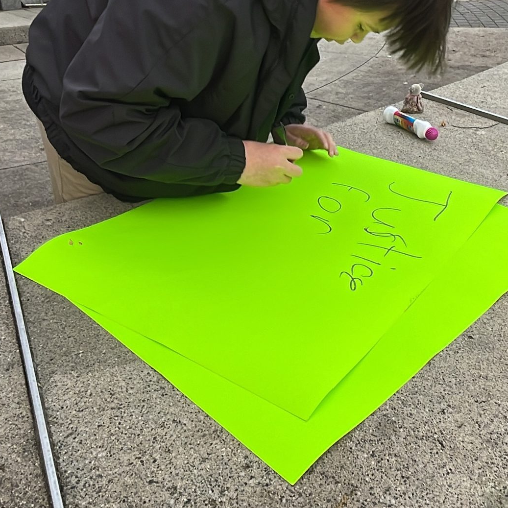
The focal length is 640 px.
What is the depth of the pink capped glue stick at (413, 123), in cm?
219.9
